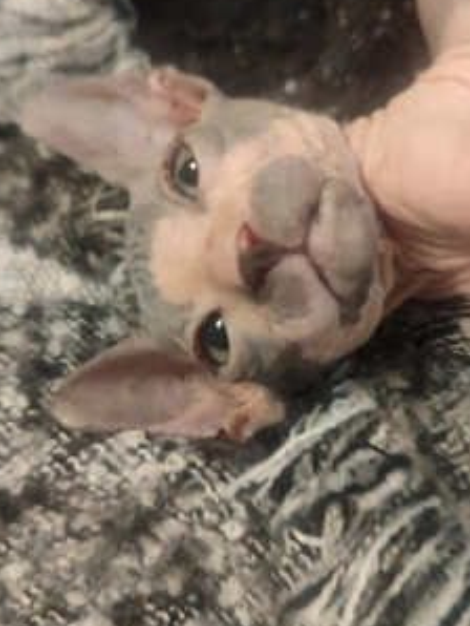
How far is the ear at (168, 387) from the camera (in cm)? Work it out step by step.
Edge pixels: (54, 390), (284, 406)
True size ≈ 8.2 cm
Size in pixels = sqrt((284 - 54)^2 + (406 - 390)^2) = 231 px
Focal length ≈ 610 px
Depth = focal length * true size / size in pixels = 610 * 8.2 / 231 = 21.7 cm
